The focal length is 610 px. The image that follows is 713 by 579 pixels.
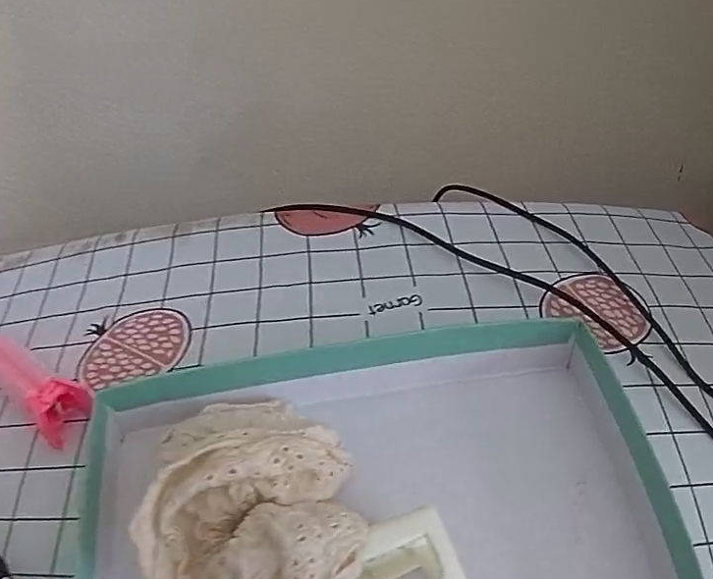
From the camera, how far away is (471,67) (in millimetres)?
421

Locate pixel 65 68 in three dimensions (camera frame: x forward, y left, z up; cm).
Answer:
(40.1, 20.4, 18.2)

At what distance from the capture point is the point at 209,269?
1.204 feet

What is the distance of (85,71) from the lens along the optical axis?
1.327 feet

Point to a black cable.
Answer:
(704, 423)

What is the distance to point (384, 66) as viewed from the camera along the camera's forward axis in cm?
42.1

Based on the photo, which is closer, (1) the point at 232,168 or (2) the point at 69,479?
(2) the point at 69,479

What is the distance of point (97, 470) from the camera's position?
0.753 ft

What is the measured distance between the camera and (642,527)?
0.216 meters

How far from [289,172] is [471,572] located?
34.2 cm

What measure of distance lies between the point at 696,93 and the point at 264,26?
0.329 m

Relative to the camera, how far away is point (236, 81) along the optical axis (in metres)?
0.423

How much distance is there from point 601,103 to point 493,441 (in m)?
0.308

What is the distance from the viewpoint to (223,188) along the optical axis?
477mm

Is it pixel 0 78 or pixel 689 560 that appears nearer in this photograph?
pixel 689 560

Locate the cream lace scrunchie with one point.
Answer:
(248, 535)

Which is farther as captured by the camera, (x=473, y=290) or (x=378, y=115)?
(x=378, y=115)

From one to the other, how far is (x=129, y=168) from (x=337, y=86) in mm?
175

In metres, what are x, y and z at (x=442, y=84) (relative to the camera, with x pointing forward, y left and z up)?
(0.430, -0.067, 0.154)

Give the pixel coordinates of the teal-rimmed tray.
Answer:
(646,481)
